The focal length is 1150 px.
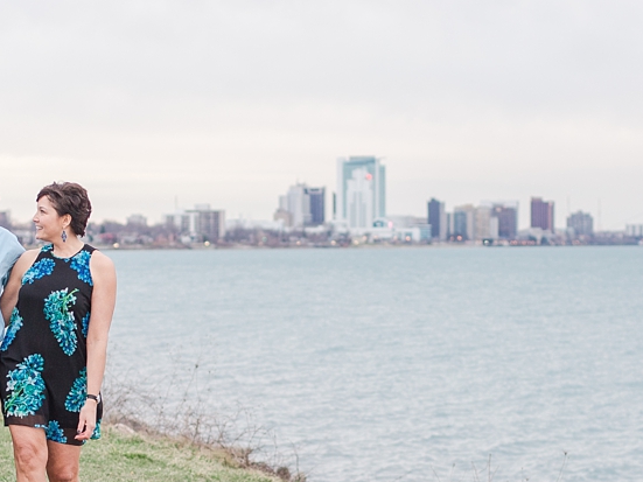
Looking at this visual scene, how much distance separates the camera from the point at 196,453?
39.9 ft

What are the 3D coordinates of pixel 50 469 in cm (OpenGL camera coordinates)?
(-143, -121, -597)

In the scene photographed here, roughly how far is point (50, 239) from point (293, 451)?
460 inches

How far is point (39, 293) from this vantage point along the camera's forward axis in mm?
5691

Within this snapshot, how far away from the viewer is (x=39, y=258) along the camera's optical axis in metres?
5.73

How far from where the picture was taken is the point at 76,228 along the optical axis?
5.76 meters

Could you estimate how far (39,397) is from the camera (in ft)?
18.7

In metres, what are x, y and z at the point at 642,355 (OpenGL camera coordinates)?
(10.20, -3.67, -37.00)

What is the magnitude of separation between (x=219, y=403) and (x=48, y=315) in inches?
659

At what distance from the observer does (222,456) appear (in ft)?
41.2

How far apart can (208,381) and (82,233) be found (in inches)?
797

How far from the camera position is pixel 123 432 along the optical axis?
508 inches

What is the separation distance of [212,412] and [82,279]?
1511 cm

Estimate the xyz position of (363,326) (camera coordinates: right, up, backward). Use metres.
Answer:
(1.69, -3.49, -46.80)

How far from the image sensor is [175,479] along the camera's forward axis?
1002 centimetres

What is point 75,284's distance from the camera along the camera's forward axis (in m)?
5.71
